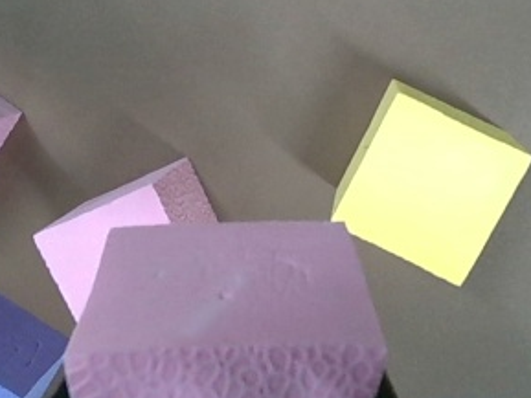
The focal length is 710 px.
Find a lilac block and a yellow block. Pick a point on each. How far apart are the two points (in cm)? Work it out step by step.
Lilac block: pixel (226, 349), depth ≈ 12.3 cm
Yellow block: pixel (430, 180), depth ≈ 28.9 cm
Offset across the image ≈ 7.4 cm
Depth offset = 28.9 - 12.3 = 16.6 cm
Distance = √(offset across the image² + depth offset²) = √(7.4² + 16.6²) = 18.2 cm
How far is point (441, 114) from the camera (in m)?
0.28
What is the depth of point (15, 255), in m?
0.39
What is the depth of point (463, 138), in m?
0.28
